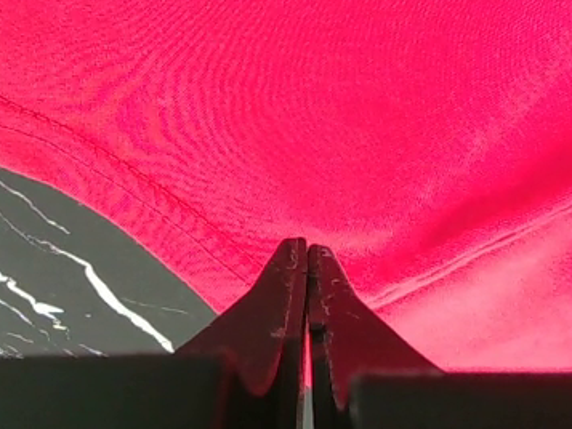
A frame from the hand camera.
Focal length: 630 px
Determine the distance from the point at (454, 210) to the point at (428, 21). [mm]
47 millimetres
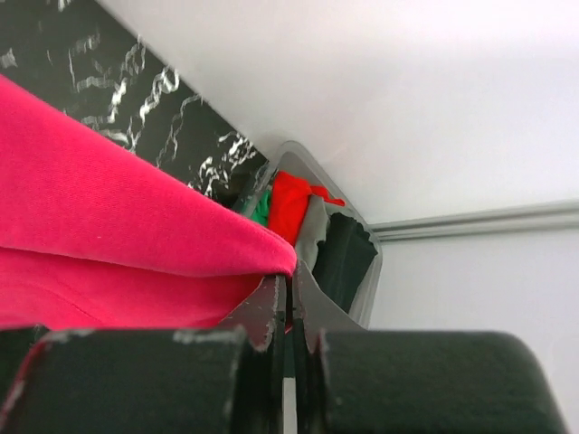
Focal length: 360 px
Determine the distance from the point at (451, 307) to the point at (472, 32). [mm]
368 millimetres
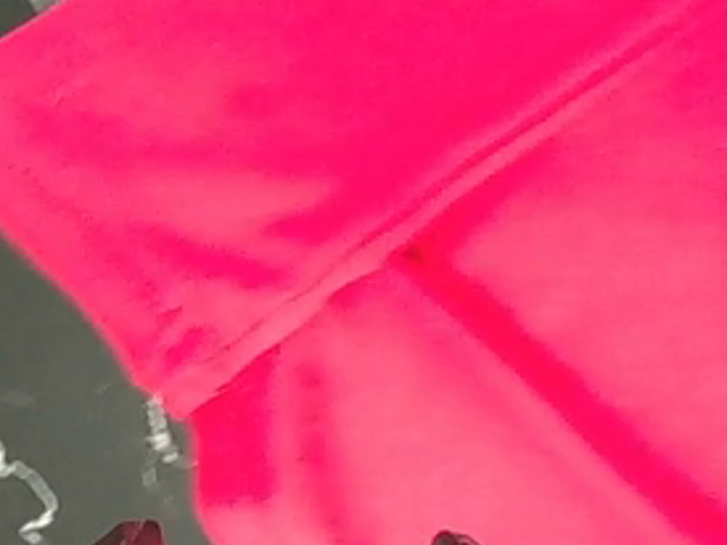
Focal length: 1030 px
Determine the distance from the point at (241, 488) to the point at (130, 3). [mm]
124 millimetres
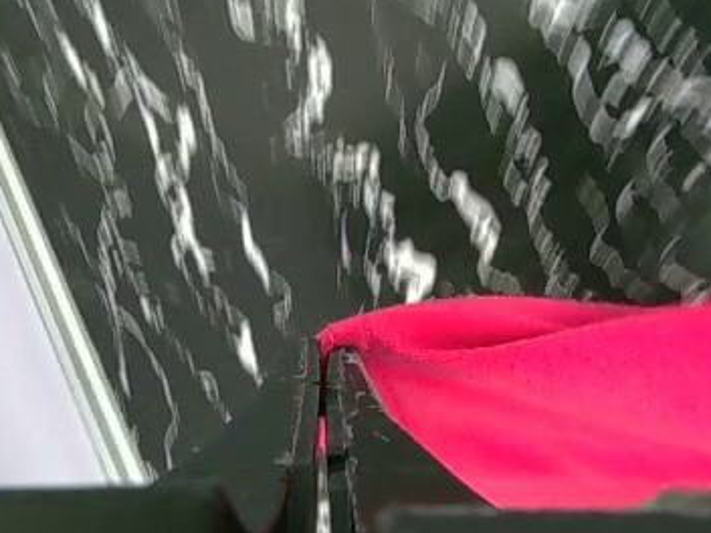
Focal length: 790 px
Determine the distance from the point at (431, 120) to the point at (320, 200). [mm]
89 millimetres
